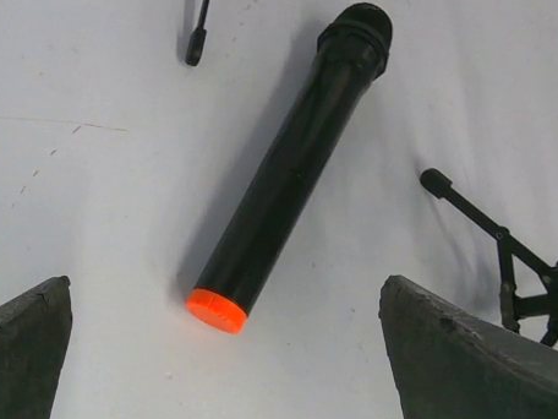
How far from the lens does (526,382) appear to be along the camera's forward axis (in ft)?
0.263

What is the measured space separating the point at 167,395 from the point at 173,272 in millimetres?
65

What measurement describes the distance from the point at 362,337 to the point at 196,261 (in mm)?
118

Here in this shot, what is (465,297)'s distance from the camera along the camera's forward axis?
0.387 m

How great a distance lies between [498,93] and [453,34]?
0.210 ft

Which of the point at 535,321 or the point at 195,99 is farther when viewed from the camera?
the point at 535,321

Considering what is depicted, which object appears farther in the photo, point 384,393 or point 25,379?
point 384,393

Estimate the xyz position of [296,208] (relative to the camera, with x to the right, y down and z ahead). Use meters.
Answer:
(0.009, 0.000, 0.305)

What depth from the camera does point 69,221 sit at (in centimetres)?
27.1

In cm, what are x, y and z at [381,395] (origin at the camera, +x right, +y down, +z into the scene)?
(6.2, 11.5, 32.9)

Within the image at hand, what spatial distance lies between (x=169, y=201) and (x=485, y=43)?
0.339 m

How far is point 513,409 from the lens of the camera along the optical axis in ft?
0.272

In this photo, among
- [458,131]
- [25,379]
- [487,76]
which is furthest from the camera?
[487,76]

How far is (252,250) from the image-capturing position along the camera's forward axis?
284mm

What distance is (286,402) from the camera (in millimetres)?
299

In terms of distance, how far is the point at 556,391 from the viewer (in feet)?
0.244

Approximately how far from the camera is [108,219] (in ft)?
0.923

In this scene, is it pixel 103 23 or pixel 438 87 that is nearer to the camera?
pixel 103 23

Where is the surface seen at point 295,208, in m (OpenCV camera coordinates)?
(0.009, 0.000, 0.304)

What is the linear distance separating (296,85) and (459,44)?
18.1cm

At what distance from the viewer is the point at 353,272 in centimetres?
34.7

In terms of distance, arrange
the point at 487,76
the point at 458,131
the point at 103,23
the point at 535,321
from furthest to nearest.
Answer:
the point at 487,76 > the point at 458,131 > the point at 535,321 > the point at 103,23
